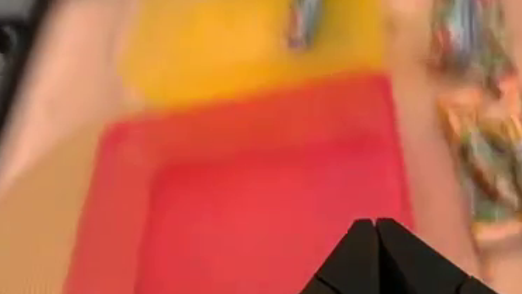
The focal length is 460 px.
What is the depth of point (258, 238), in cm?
38.4
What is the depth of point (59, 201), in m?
0.457
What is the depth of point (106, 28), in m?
0.584
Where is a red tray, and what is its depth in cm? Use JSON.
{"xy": [235, 183], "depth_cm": 41.5}
